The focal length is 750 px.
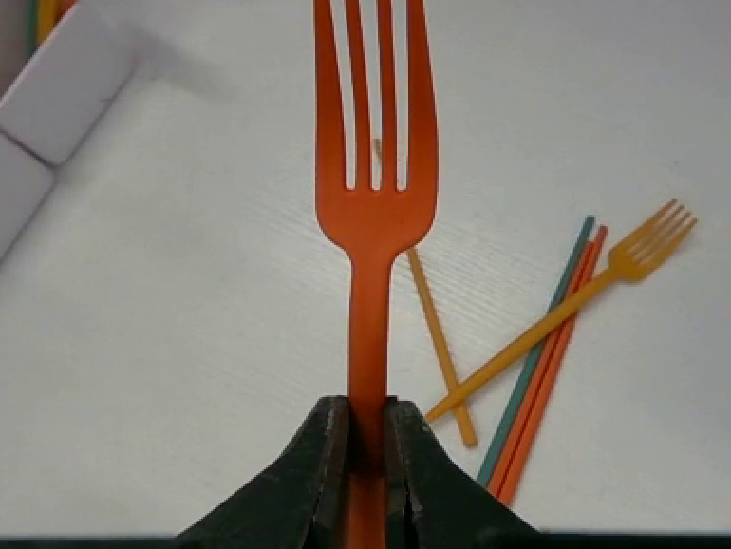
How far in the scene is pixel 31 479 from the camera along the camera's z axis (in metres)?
0.43

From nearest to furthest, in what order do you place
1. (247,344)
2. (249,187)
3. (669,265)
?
(669,265) < (247,344) < (249,187)

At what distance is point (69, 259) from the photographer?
0.47 metres

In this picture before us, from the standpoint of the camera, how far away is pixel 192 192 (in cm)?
46.8

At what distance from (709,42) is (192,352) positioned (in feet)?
1.12

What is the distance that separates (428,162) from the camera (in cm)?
13.7

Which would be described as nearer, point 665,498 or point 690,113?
point 665,498

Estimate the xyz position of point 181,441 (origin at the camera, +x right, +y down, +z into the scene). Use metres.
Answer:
(-0.104, 0.095, 0.420)

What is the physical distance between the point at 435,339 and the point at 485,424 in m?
0.05

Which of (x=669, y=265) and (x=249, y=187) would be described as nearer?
(x=669, y=265)

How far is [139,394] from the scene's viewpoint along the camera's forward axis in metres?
0.43

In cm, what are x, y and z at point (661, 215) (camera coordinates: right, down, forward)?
(15.7, -3.1, 39.6)

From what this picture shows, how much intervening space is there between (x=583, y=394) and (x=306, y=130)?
0.744 ft

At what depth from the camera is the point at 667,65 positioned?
42.4cm

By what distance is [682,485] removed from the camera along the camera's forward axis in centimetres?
35.5

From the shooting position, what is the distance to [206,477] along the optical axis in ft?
1.34

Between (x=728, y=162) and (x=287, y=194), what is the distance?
246 millimetres
